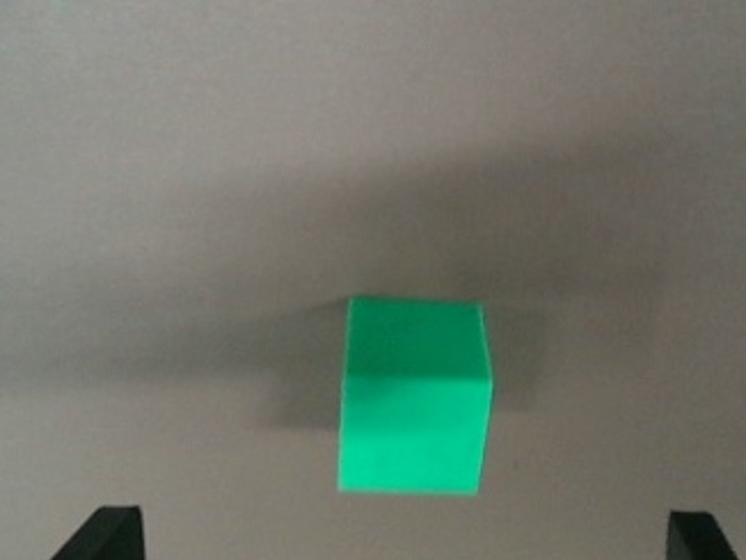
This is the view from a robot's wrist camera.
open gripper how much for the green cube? 3.0 cm
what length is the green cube 4.2 cm
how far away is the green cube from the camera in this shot 18.4 cm
